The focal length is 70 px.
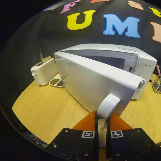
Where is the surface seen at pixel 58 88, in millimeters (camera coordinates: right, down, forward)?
(-148, 55, 465)

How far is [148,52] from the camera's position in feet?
1.331

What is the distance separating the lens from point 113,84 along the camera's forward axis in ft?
0.311

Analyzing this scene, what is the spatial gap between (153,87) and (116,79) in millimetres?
461

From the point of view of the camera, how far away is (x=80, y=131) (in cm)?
6.8

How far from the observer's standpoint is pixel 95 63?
0.131 meters

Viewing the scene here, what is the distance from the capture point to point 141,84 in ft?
0.656

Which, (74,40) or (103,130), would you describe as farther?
(74,40)

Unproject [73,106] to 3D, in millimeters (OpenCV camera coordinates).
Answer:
(-40, 134, 324)

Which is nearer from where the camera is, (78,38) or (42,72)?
(42,72)

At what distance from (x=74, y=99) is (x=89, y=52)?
25.8 centimetres

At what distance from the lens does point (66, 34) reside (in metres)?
0.636

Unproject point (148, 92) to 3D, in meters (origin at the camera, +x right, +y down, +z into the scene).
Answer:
(0.394, 0.081, 0.295)

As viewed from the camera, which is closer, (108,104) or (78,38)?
(108,104)

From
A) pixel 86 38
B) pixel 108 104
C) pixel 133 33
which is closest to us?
pixel 108 104

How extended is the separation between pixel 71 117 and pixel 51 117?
0.108 meters

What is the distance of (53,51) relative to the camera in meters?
0.805

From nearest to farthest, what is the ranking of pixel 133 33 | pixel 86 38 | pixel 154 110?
pixel 154 110, pixel 133 33, pixel 86 38

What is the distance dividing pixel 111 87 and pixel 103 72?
27mm

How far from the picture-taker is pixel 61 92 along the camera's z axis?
1.382ft

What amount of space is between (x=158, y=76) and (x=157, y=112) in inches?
11.17

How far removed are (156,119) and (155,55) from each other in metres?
0.655

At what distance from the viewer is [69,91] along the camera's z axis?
352 mm
